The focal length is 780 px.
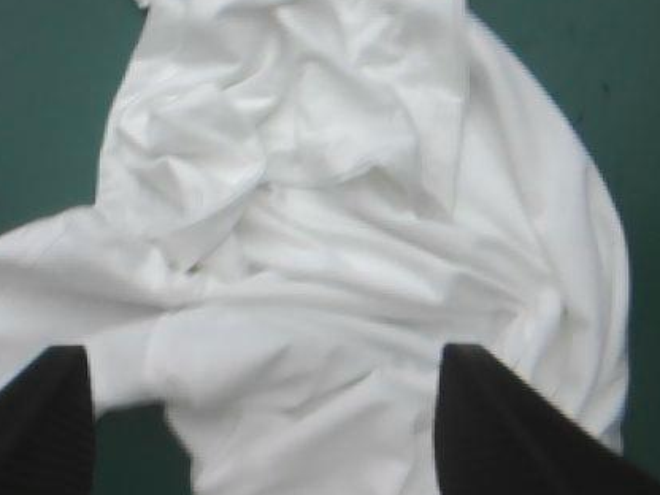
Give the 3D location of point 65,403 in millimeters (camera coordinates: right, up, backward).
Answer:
(-35, -21, -103)

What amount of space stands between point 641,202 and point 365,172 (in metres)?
0.12

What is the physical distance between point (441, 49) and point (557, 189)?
8.1 centimetres

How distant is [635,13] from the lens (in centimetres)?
37.5

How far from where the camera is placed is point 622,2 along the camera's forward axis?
1.233 ft

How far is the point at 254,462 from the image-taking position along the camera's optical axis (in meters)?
0.35

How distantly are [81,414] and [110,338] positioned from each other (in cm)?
23.9

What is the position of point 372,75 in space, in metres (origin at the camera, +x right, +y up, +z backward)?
(0.019, 0.080, -0.361)

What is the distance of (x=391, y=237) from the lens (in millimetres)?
352

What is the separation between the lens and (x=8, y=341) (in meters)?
0.34

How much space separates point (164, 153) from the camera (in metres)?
0.35

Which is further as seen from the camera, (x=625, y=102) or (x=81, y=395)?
(x=625, y=102)

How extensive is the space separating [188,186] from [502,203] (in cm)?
14.0

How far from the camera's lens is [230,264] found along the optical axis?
0.35 m

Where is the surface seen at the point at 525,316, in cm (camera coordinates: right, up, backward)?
(8.3, -2.9, -34.9)

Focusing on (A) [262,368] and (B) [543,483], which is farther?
(A) [262,368]

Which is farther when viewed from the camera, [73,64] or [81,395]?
[73,64]

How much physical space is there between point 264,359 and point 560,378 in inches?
4.96

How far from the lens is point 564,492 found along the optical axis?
8.2cm

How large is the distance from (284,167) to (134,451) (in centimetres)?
14.3

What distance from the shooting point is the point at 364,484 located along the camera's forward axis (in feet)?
1.12
